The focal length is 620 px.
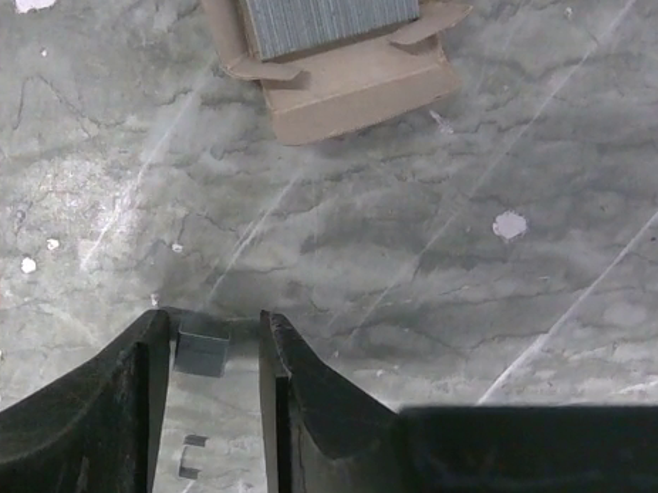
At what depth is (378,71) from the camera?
0.123 metres

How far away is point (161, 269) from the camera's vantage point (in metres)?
0.142

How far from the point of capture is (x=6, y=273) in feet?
0.451

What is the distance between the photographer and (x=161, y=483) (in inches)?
6.72

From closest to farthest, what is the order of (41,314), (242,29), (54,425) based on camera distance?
(54,425), (242,29), (41,314)

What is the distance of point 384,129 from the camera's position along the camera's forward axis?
134 millimetres

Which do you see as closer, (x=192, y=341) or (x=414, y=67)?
(x=414, y=67)

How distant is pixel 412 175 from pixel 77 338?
0.090m

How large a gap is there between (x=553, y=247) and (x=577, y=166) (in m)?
0.019

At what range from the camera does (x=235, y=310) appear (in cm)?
14.9

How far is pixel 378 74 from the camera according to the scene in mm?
123

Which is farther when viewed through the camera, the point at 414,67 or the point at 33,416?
the point at 414,67

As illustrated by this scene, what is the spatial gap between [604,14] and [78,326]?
133 mm

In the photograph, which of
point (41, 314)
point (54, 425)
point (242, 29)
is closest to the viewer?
point (54, 425)

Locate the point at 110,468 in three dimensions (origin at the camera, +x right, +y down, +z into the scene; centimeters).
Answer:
(-3.0, 3.0, 8.0)

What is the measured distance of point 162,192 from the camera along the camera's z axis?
13.4 cm

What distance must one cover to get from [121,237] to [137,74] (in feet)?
0.123

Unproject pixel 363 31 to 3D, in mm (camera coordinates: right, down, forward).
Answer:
(6, -40, 118)

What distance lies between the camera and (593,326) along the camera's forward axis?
16.2 centimetres

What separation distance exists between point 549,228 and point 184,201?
8.3 cm

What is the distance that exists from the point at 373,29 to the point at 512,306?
0.075 metres

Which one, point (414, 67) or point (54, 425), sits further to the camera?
point (414, 67)

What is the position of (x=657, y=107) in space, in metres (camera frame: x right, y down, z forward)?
(0.067, -0.029, 0.139)
